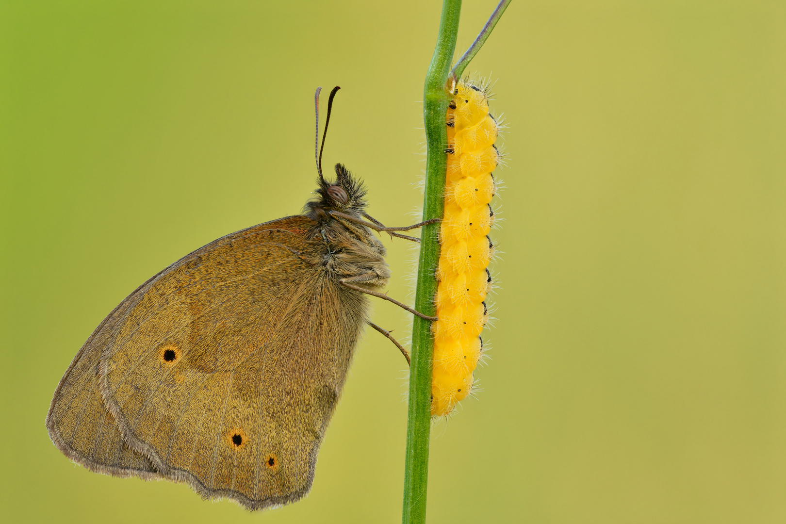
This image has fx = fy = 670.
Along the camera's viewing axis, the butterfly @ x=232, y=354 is 4.6 cm out.
